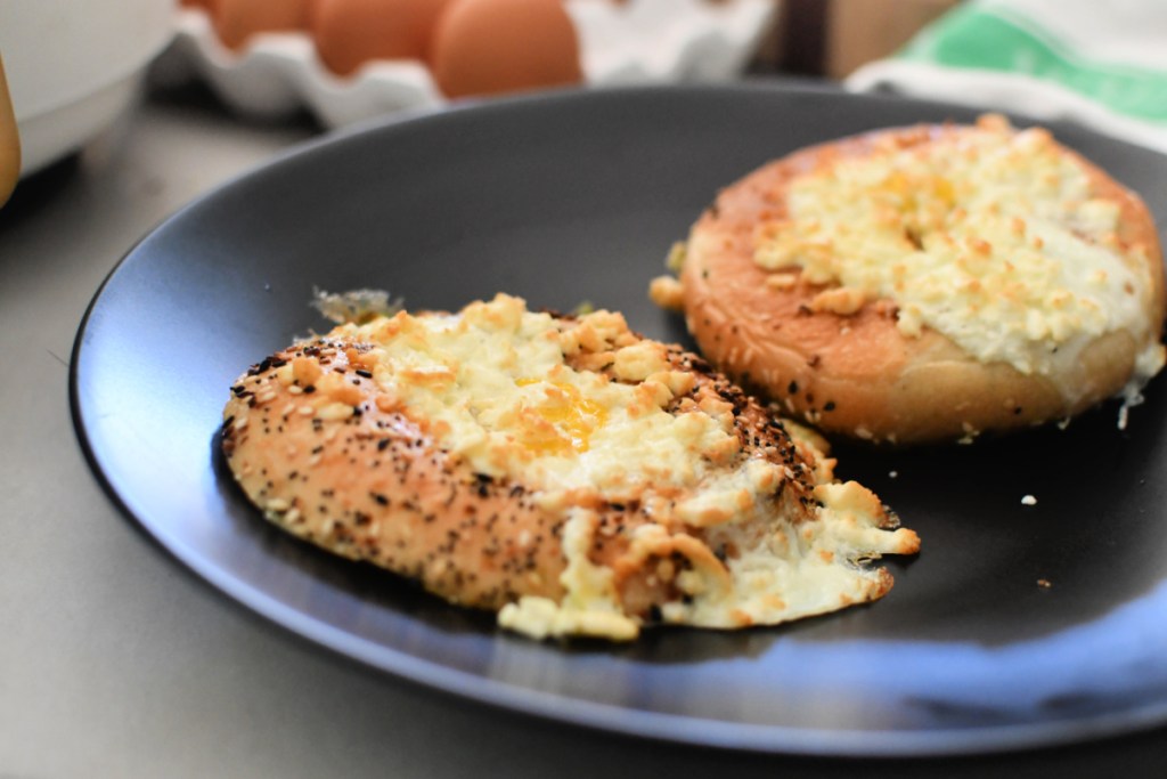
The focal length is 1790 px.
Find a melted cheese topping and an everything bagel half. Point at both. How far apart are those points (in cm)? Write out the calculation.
Melted cheese topping: at (623, 459), depth ~ 29.4 cm
Everything bagel half: at (554, 473), depth ~ 28.9 cm
Offset in the image plane ~ 1.1 cm
Depth offset = 29.4 - 28.9 = 0.5 cm
Distance = sqrt(offset in the image plane**2 + depth offset**2) = sqrt(1.1**2 + 0.5**2) = 1.2 cm
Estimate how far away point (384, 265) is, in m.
0.388
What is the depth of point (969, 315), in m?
0.338
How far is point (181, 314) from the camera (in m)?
0.339
